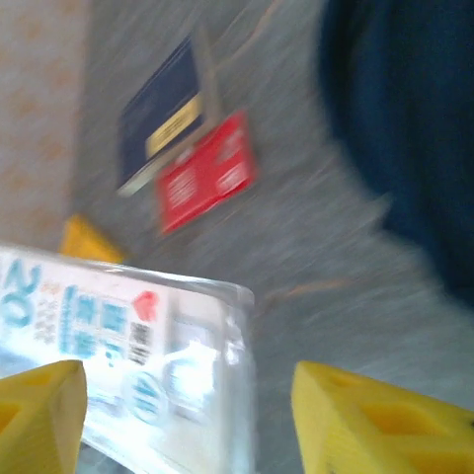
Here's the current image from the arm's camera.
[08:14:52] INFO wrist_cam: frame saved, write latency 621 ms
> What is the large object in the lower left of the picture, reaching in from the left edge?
It is a white package with blue print in shiny clear plastic.
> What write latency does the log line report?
The log line reports a write latency of 621 ms.
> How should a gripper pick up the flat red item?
Pinch it gently by its edges.
> what is distance of the navy booklet @ <161, 113> to the camera
Round it.
Approx. 48 centimeters.
> Give the along-axis distance from the fingertip plane to the red card @ <205, 168>. Round it.
Approx. 33 centimeters.
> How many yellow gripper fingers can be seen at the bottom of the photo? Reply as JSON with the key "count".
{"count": 2}
